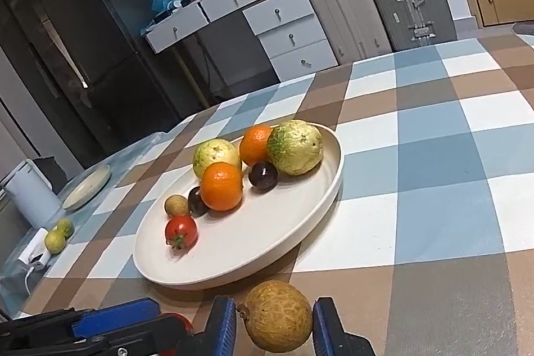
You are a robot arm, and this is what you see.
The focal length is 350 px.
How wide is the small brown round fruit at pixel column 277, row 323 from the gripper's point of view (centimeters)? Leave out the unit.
2.5
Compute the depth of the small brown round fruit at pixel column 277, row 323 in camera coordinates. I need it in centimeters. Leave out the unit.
11.7
